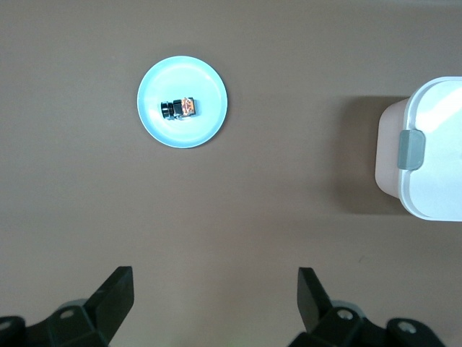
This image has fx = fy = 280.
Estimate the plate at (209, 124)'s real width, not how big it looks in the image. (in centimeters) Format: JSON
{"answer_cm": 18.6}

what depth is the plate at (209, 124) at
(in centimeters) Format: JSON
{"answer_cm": 59.1}

